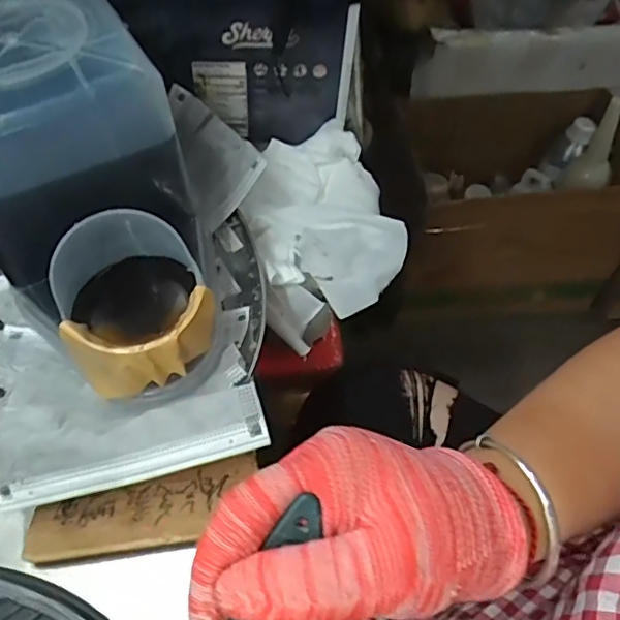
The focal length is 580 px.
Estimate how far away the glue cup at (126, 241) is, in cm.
36.4
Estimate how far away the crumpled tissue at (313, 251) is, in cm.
51.1
